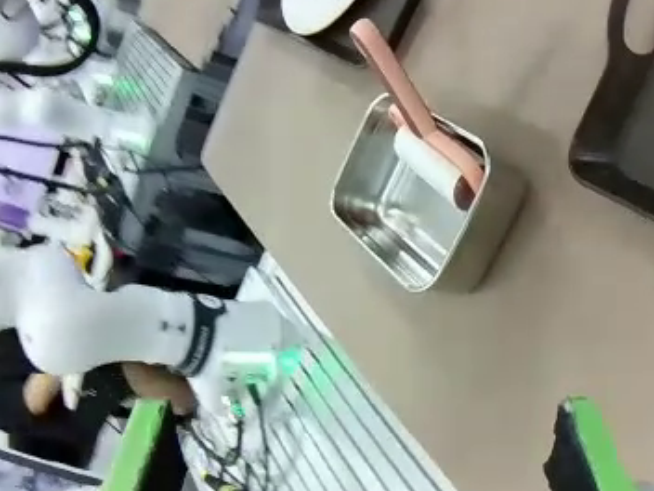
With the point at (262,382) as zero, what's the depth of the point at (88,257)? [mm] Roughly is fine. Answer in a sentence.
The difference in camera distance, the point at (88,257) minus the point at (262,382), is 1150 mm.
Looking at this photo, is the point at (242,441) farther from the camera than the point at (628,218)?
Yep.
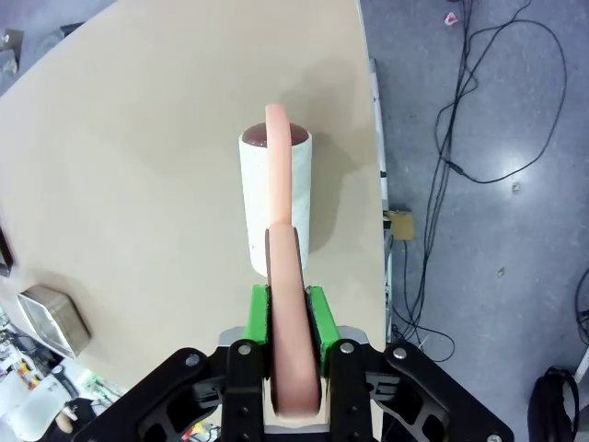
With the point at (511,30) as zero, what's the depth of the point at (496,322)? [mm] Roughly is fine. Answer in a sentence.
The difference in camera distance, the point at (496,322) minus the point at (511,30), is 413 mm.
Looking at this photo, is the point at (512,419) farther from the camera than the point at (499,253)?
Yep.
